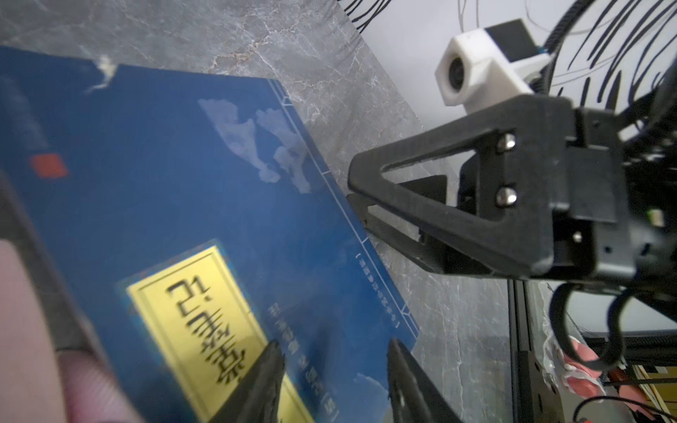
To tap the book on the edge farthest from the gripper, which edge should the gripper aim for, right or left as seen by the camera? left
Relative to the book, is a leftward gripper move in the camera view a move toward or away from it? toward
